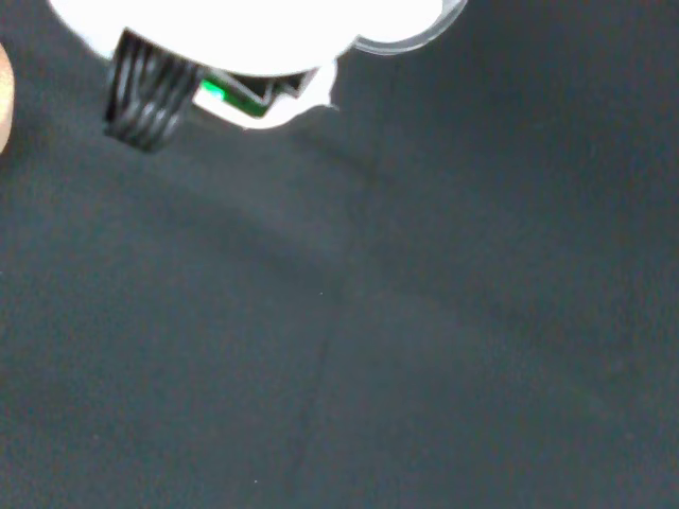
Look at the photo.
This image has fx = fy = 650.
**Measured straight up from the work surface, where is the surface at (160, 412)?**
0.0 centimeters.

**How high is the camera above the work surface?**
29.5 centimeters.

